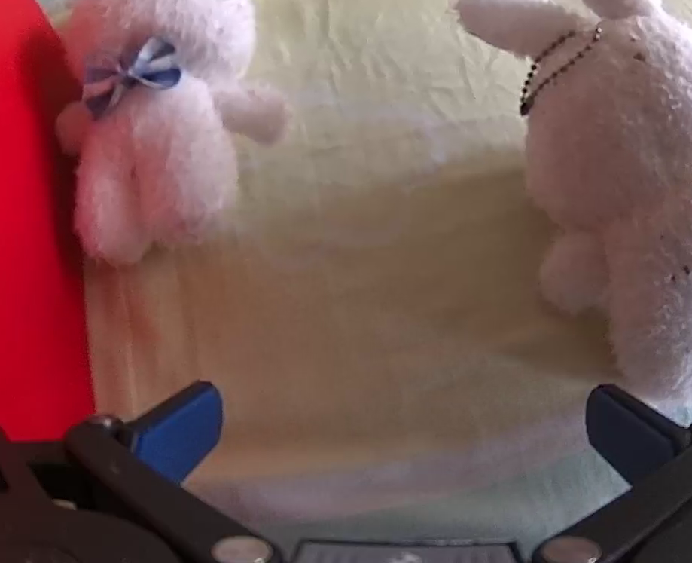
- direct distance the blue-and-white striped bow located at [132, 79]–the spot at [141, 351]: 10 centimetres.
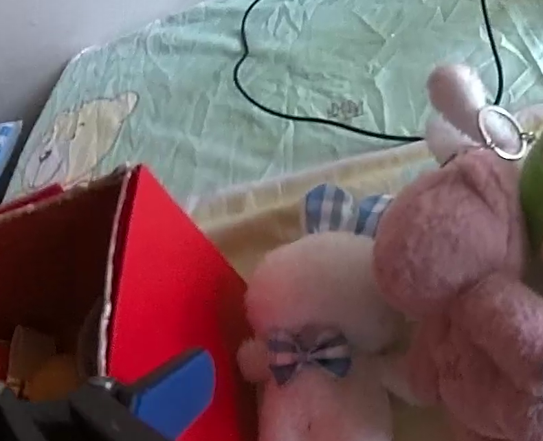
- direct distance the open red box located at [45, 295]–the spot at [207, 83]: 25 centimetres.
